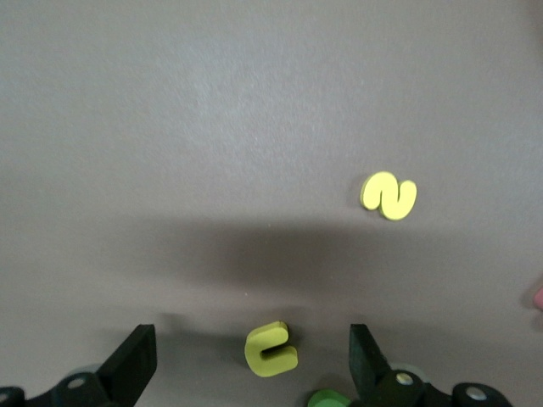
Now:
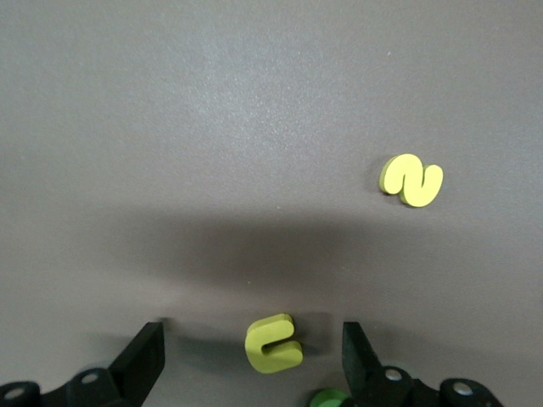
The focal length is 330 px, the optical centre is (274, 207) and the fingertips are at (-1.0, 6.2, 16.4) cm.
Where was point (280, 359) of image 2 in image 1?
[277, 364]
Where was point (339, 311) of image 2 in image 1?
[331, 316]
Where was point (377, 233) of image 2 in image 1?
[362, 244]
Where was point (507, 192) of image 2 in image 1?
[478, 202]
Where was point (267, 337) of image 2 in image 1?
[264, 344]
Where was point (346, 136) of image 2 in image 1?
[328, 157]
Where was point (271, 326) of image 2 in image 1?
[268, 334]
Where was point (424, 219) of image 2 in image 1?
[403, 229]
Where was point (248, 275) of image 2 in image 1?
[245, 283]
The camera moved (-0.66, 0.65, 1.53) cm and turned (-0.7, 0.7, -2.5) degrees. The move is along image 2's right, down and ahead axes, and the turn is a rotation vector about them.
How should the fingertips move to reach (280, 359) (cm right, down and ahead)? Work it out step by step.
In image 1: (277, 364)
Lens distortion: small
With the camera's turn undone = (277, 364) rotated by (0.7, -0.7, 2.5) degrees = (266, 359)
Parallax in x = 266 − 280 = -14 px
Pixels from centre = 266 − 274 = -8 px
Depth = (focal length × move right − pixels from centre × move ahead) ÷ parallax = (330 × (-0.66) − (-8) × 1.53) ÷ (-14) = (-217.8 − (-12.24)) ÷ (-14) = -205.56 ÷ (-14) = 14.7 cm
Right of the camera = (x − centre x) × depth ÷ focal length = (280 − 274) × 14.7 ÷ 330 = 0.3 cm
Down from the camera = (y − centre y) × depth ÷ focal length = (359 − 207) × 14.7 ÷ 330 = 6.8 cm
Offset = (right, down, depth) − fingertips = (0.3, 6.8, 14.7) − (-1.0, 6.2, 16.4) = (1.3, 0.6, -1.7) cm
Is that point where the fingertips would close? yes
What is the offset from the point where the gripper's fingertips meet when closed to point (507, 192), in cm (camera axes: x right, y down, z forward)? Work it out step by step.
In image 1: (478, 202)
Lens distortion: small
With the camera's turn undone = (478, 202) rotated by (0.7, -0.7, 2.5) degrees = (473, 207)
Parallax in x = 473 − 507 = -34 px
Pixels from centre = 473 − 274 = 199 px
Depth = (focal length × move right − pixels from centre × move ahead) ÷ parallax = (330 × (-0.66) − 199 × 1.53) ÷ (-34) = (-217.8 − 304.47) ÷ (-34) = -522.27 ÷ (-34) = 15.4 cm
Right of the camera = (x − centre x) × depth ÷ focal length = (507 − 274) × 15.4 ÷ 330 = 10.9 cm
Down from the camera = (y − centre y) × depth ÷ focal length = (192 − 207) × 15.4 ÷ 330 = -0.7 cm
Offset = (right, down, depth) − fingertips = (10.9, -0.7, 15.4) − (-1.0, 6.2, 16.4) = (11.9, -6.9, -1.0) cm
Is that point where the fingertips would close? no
